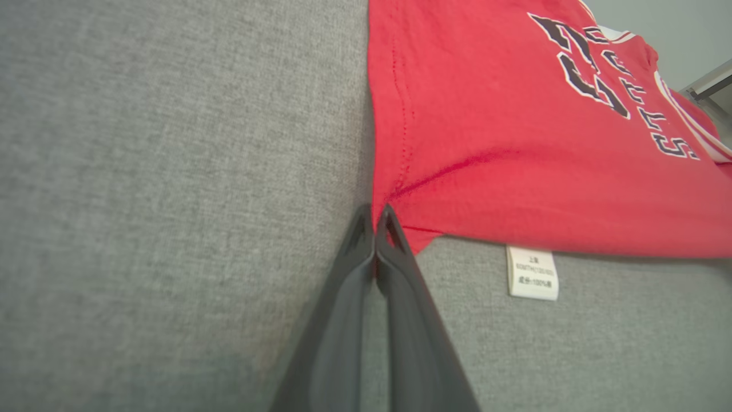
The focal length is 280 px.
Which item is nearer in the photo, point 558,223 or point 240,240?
point 240,240

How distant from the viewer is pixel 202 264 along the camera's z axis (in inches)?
2.96

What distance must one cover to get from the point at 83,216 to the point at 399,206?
0.306 feet

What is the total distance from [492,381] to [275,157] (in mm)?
109

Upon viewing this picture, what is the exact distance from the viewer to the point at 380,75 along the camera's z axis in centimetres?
12.2

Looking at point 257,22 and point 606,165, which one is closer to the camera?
point 257,22

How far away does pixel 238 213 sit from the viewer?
82 millimetres

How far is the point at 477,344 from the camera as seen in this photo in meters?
0.10

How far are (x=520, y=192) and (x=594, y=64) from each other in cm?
16.6

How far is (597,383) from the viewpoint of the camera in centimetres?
11.5

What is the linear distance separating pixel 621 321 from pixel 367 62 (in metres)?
0.17

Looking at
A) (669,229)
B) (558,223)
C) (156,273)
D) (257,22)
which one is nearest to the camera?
(156,273)

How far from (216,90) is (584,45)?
27.2 centimetres

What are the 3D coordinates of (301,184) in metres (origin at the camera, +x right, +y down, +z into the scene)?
(-0.022, -0.003, 0.092)

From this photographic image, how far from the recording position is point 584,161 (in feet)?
0.51

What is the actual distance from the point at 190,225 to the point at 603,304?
17.4 cm

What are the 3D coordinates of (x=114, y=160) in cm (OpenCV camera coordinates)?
(-7.1, -0.9, 7.4)

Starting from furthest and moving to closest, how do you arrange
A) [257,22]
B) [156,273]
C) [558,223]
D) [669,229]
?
[669,229] > [558,223] > [257,22] > [156,273]

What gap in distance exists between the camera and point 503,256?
115mm

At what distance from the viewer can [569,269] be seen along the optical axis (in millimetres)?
126

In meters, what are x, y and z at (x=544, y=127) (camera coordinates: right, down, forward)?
(0.097, -0.037, 0.153)

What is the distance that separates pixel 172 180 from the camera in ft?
0.26

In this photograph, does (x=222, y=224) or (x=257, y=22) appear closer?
(x=222, y=224)
